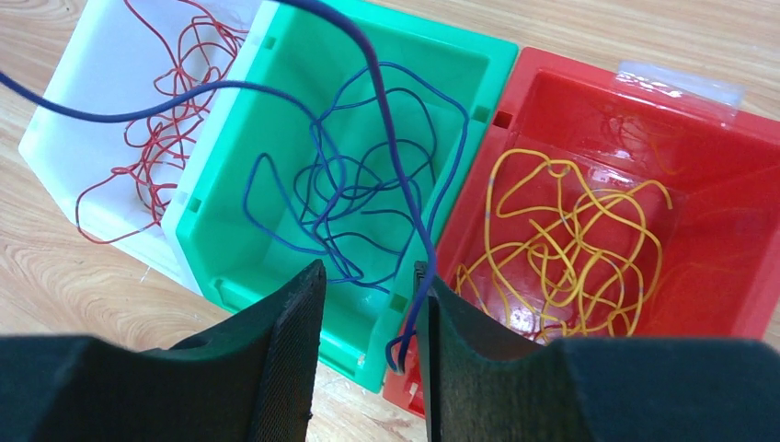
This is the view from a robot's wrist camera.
Input: Facing the same way as the lens, would the small white plastic bin at x=115, y=60 be off to your left or right?
Output: left
Input: Suppose another picture is butted against this photo's left edge. Is the small white plastic bin at x=115, y=60 nearer that shared border than the opposite edge?
Output: yes
